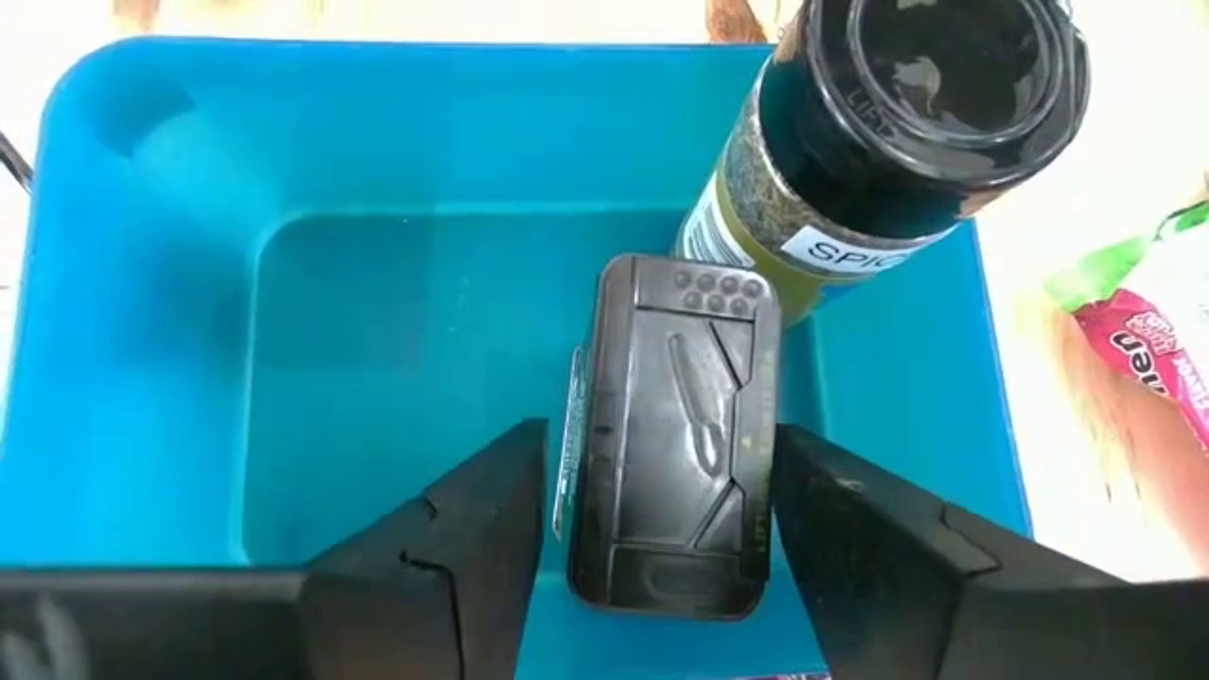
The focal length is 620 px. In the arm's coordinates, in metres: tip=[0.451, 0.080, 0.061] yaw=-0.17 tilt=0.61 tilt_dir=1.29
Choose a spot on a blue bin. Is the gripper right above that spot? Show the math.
Blue bin: pixel (131, 225)
Spot straight below the gripper: (663, 447)
Offset right in the image ≈ -0.114 m
Offset up in the image ≈ 0.049 m
Image right, in the arm's axes = (cos(yaw), sin(yaw)) = (cos(-0.17), sin(-0.17)) = (0.986, -0.169)
Image up, in the arm's axes = (-sin(yaw), cos(yaw)) = (0.169, 0.986)
Move = offset right * image right + offset up * image up = -0.114 * (0.986, -0.169) + 0.049 * (0.169, 0.986) = (-0.104, 0.068) m
Target = tip + move = (0.451, 0.080) + (-0.104, 0.068) = (0.347, 0.148) m
Length of the move = sqrt((-0.104)^2 + 0.068^2) = 0.124 m
Lined up (within 0.02 m)? 0.124 >= 0.02, so no
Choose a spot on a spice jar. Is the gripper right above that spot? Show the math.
Spice jar: pixel (888, 131)
Spot straight below the gripper: (663, 447)
Offset right in the image ≈ 0.026 m
Offset up in the image ≈ 0.041 m
Image right, in the arm's axes = (cos(yaw), sin(yaw)) = (cos(-0.17), sin(-0.17)) = (0.986, -0.169)
Image up, in the arm's axes = (-sin(yaw), cos(yaw)) = (0.169, 0.986)
Move = offset right * image right + offset up * image up = 0.026 * (0.986, -0.169) + 0.041 * (0.169, 0.986) = (0.033, 0.036) m
Target = tip + move = (0.451, 0.080) + (0.033, 0.036) = (0.484, 0.116) m
Length of the move = sqrt(0.033^2 + 0.036^2) = 0.049 m
Lined up (within 0.02 m)? 0.049 >= 0.02, so no
